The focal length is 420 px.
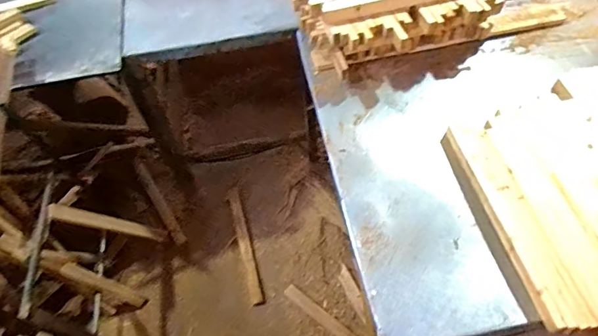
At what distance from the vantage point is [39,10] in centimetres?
131.9

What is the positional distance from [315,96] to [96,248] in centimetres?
96.0

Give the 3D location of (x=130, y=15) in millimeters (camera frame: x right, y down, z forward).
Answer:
(-530, -481, 1319)

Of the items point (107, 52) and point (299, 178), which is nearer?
point (107, 52)

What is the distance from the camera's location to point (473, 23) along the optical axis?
1101mm

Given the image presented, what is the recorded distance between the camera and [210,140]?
1.951 m

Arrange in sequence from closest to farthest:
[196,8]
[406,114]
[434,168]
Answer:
[434,168], [406,114], [196,8]

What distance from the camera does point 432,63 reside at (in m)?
1.182

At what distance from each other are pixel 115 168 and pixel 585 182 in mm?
1463

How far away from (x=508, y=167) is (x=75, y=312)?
1.442 m

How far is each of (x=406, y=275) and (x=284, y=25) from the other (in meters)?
0.839

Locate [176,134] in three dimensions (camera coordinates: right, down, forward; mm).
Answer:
(-569, -157, 1946)

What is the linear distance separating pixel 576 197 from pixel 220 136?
1.479 meters

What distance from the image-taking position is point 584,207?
86.2cm

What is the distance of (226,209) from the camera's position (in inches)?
63.67

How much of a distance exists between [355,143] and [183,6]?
2.522 feet

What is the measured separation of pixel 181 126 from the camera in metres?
1.925

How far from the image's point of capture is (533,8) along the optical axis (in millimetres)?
1245

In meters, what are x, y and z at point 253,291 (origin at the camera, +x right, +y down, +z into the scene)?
(-0.160, 0.433, 1.473)

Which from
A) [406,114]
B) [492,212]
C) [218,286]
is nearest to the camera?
[492,212]

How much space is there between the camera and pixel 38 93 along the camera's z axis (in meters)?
1.655

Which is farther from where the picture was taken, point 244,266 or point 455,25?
point 244,266

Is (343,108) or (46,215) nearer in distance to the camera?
(343,108)
